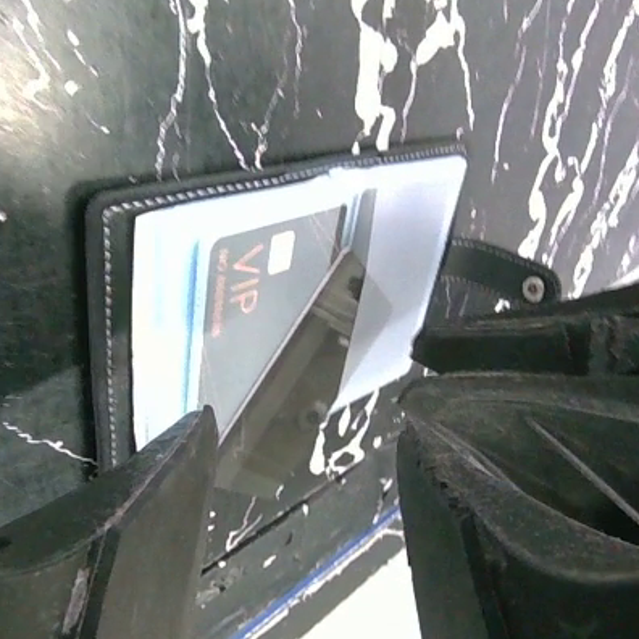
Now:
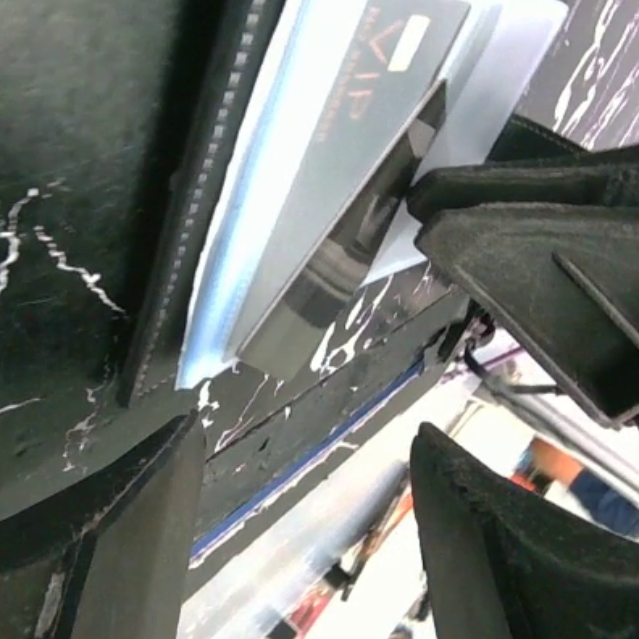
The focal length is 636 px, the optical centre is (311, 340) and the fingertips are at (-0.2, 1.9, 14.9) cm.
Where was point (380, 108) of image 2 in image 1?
[274, 297]
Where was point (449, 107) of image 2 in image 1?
[364, 266]
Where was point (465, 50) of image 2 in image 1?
[352, 227]
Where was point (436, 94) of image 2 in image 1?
[342, 263]
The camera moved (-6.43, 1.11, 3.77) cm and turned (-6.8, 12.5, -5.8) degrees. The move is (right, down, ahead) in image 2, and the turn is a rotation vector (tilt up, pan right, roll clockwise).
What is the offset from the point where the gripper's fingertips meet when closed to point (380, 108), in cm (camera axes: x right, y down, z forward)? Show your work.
Same point in image 1: (274, 297)
Lens distortion: small
Corrected for the turn = (274, 297) rotated by (6.8, -12.5, 5.8) degrees = (138, 206)
Shift in x = 138 - 380 = -242 px
Pixels from centre = 138 - 311 = -173 px
Depth = (focal length * move right - pixels from centre * move ahead) / shift = (636 * (-6.43) - (-173) * 3.77) / (-242) = (-4089.48 - (-652.21)) / (-242) = -3437.27 / (-242) = 14.2 cm
Right of the camera = (x - centre x) * depth / focal length = (380 - 311) * 14.2 / 636 = 1.5 cm
Down from the camera = (y - centre y) * depth / focal length = (108 - 340) * 14.2 / 636 = -5.2 cm
From the fingertips = (right, down, depth) - fingertips = (1.5, -5.2, 14.2) - (-0.2, 1.9, 14.9) = (1.7, -7.1, -0.7) cm
Is that point where the fingertips would close? no
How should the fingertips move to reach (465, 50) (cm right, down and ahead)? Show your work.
Same point in image 1: (352, 227)
Lens distortion: small
Corrected for the turn = (352, 227) rotated by (6.8, -12.5, 5.8) degrees = (227, 143)
Shift in x = 227 - 465 = -238 px
Pixels from centre = 227 - 311 = -84 px
Depth = (focal length * move right - pixels from centre * move ahead) / shift = (636 * (-6.43) - (-84) * 3.77) / (-238) = (-4089.48 - (-316.68)) / (-238) = -3772.8 / (-238) = 15.9 cm
Right of the camera = (x - centre x) * depth / focal length = (465 - 311) * 15.9 / 636 = 3.8 cm
Down from the camera = (y - centre y) * depth / focal length = (50 - 340) * 15.9 / 636 = -7.2 cm
From the fingertips = (right, down, depth) - fingertips = (3.8, -7.2, 15.9) - (-0.2, 1.9, 14.9) = (4.0, -9.1, 1.0) cm
Is that point where the fingertips would close? no
